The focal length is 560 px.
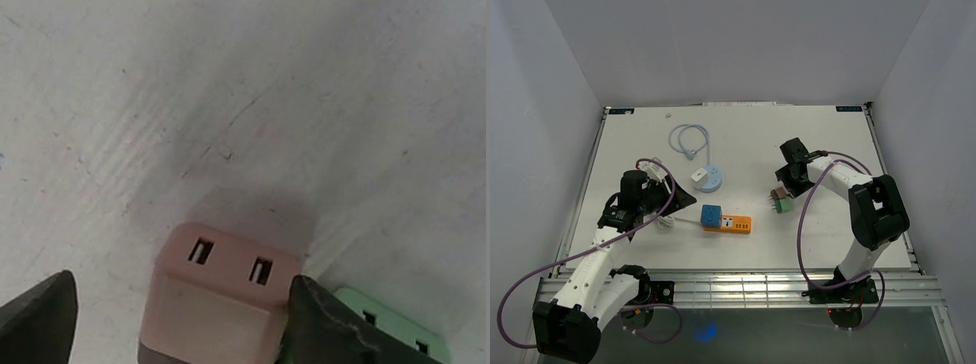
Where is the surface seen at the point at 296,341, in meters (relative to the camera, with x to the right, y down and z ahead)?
(0.014, 0.043, 0.149)

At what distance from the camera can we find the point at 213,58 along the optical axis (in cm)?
14.5

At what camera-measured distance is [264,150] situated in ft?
0.506

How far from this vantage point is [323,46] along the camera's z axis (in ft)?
0.450

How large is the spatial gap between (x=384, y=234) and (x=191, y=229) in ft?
0.182

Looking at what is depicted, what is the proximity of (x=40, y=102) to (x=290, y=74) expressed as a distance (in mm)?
74

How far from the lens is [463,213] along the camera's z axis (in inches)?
5.88

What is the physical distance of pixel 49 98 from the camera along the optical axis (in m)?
0.162

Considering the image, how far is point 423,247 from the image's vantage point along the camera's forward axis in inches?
6.17

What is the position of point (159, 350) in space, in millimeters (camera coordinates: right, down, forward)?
(-25, 50, 163)

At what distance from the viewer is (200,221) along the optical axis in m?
0.171

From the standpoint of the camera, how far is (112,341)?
0.683 ft

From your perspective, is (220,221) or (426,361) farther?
(220,221)

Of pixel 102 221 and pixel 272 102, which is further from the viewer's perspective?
pixel 102 221

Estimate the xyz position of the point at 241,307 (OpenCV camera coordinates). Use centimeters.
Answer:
(0.0, 3.4, 14.9)

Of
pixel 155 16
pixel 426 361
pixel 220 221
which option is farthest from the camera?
pixel 220 221

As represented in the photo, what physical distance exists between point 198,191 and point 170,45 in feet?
0.141

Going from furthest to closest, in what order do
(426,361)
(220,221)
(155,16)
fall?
1. (220,221)
2. (155,16)
3. (426,361)

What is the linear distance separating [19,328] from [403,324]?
11.1cm

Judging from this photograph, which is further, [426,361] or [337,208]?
[337,208]

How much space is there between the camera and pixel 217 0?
13.8cm

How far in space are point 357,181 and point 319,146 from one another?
1.4 cm
